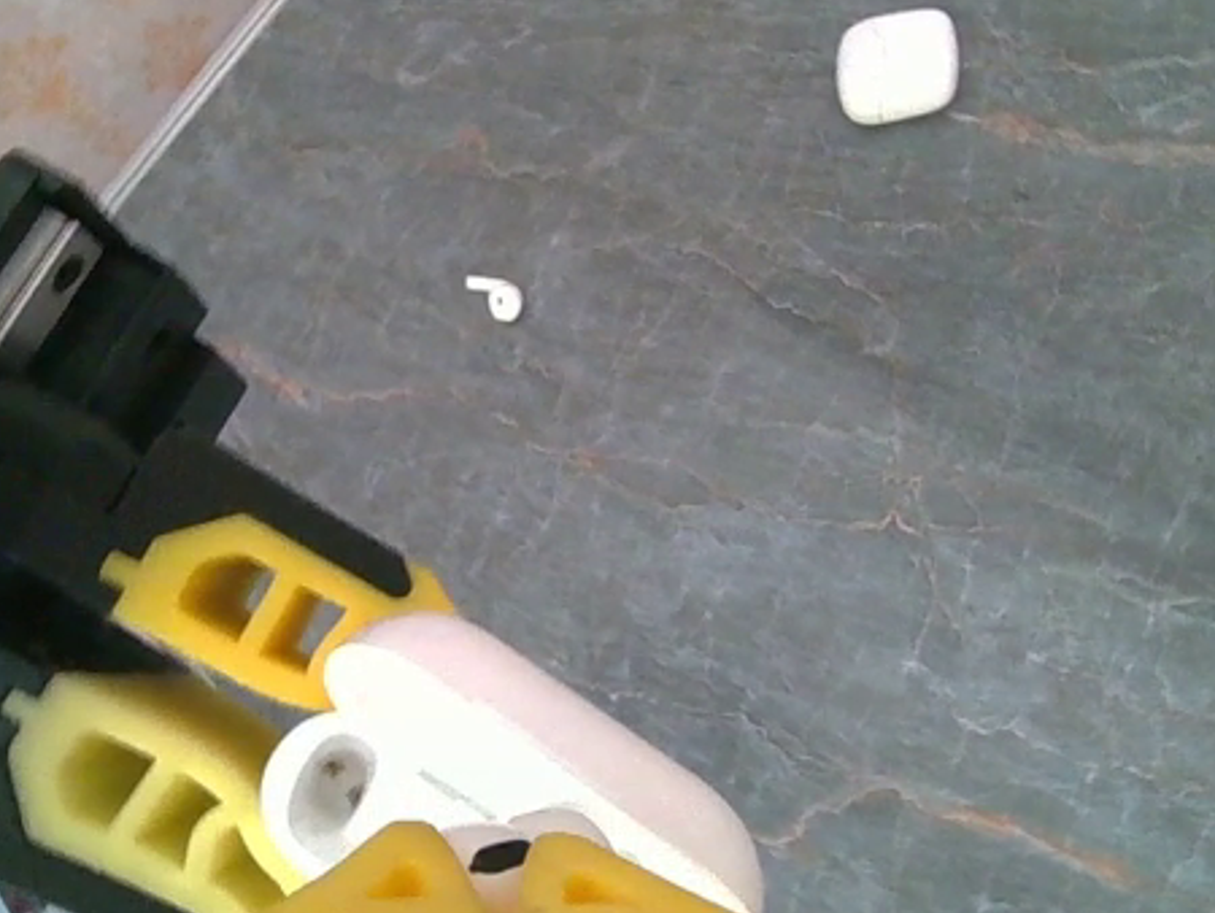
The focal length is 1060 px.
Jaw opening for the closed white case at (x=897, y=63)? Use a full sentence.
Answer: The closed white case at (x=897, y=63) is roughly 4.6 cm across.
What depth would a depth sensor at the camera report for the closed white case at (x=897, y=63)? Use a full sentence.
Answer: Measured from the camera, the closed white case at (x=897, y=63) is 41.0 cm away.
Tell me the distance between the camera and the charging case at (x=525, y=746). Use a full sentence.
Answer: The charging case at (x=525, y=746) is at a depth of 12.3 cm.
